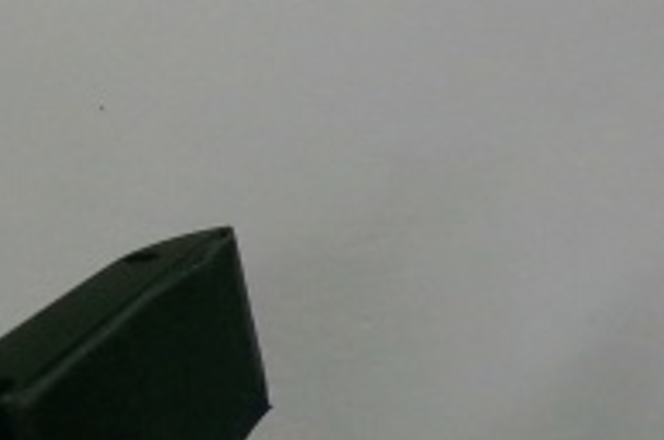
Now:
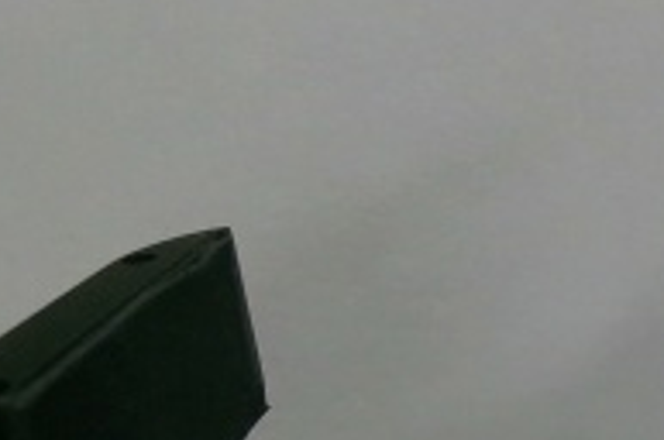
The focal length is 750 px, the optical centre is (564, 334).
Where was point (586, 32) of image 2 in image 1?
[407, 242]
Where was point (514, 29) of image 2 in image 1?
[326, 248]
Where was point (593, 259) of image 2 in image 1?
out of view
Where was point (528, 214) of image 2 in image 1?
out of view
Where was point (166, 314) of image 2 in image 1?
on the gripper
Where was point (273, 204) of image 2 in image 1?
out of view
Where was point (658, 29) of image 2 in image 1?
[486, 228]
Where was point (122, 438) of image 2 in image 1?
on the gripper
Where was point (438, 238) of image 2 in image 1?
out of view
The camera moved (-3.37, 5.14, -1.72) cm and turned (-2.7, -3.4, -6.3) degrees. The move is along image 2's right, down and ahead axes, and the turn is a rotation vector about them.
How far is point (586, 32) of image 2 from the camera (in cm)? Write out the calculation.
Match in image 1: (407, 242)
Lens distortion: small
With the camera's turn undone = (407, 242) rotated by (2.7, 3.4, 6.3) degrees = (465, 193)
Parallax in y = 193 − 32 = 161 px
Pixels from centre = 193 − 334 = -141 px
Depth = (focal length × move down − pixels from centre × move ahead) / parallax = (750 × 5.14 − (-141) × (-1.72)) / 161 = (3855 − 242.52) / 161 = 3612.48 / 161 = 22.4 cm
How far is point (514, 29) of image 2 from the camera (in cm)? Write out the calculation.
Match in image 1: (326, 248)
Lens distortion: small
With the camera's turn undone = (326, 248) rotated by (2.7, 3.4, 6.3) degrees = (385, 191)
Parallax in y = 191 − 29 = 162 px
Pixels from centre = 191 − 334 = -143 px
Depth = (focal length × move down − pixels from centre × move ahead) / parallax = (750 × 5.14 − (-143) × (-1.72)) / 162 = (3855 − 245.96) / 162 = 3609.04 / 162 = 22.3 cm
